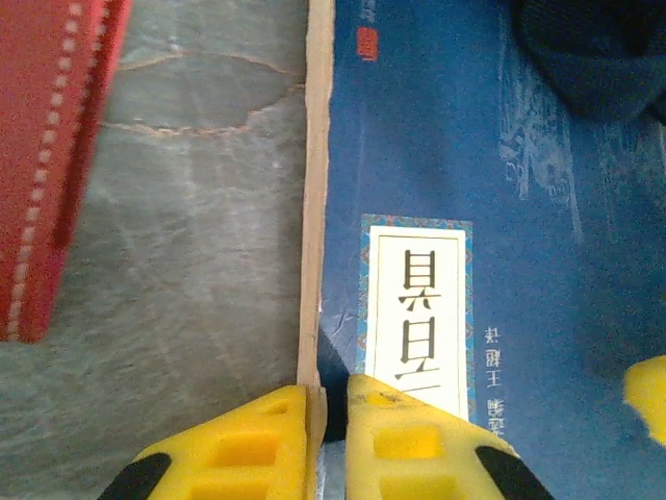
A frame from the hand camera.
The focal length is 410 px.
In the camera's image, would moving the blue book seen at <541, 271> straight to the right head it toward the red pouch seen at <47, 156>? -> no
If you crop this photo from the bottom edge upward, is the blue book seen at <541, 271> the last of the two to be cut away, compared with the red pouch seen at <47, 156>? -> no
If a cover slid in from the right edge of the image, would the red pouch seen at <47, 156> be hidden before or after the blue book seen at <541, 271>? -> after
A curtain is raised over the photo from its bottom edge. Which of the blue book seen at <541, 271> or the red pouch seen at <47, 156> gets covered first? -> the blue book
